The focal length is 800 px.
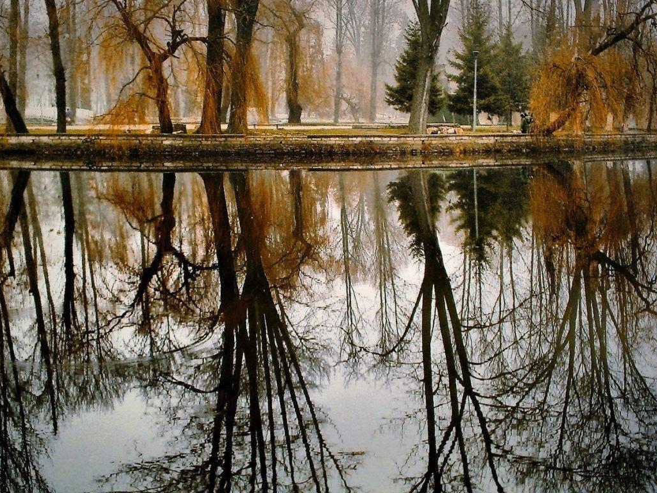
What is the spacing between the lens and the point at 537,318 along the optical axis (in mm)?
6419

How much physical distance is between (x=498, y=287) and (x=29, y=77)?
58214 mm

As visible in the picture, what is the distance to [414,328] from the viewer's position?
612cm

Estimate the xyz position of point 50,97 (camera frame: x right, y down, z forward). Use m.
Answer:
(-18.25, -9.78, 51.86)

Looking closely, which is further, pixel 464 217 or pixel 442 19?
pixel 442 19

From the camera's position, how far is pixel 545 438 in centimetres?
417

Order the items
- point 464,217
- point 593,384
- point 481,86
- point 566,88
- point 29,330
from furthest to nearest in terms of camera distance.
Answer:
point 481,86, point 566,88, point 464,217, point 29,330, point 593,384

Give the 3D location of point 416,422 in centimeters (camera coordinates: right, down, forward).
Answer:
(48, 96, 436)

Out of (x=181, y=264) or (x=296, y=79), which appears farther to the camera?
(x=296, y=79)

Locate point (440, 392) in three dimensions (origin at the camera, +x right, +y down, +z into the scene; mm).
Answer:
(680, 887, 4849)

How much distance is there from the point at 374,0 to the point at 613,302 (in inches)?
1796

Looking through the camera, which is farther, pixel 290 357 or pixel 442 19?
pixel 442 19

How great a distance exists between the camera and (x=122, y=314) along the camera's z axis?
6520 millimetres

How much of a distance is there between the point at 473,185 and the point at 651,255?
7.88 m

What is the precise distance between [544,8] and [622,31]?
1205 centimetres

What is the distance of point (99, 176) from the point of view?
18.4 meters

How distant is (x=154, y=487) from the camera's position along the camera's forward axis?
3663 millimetres

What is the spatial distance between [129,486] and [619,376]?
3129mm

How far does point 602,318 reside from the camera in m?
6.37

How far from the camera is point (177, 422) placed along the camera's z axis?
4356mm

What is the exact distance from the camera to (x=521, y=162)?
75.2 ft

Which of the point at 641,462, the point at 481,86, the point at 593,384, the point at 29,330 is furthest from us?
the point at 481,86

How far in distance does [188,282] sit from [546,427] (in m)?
4.17
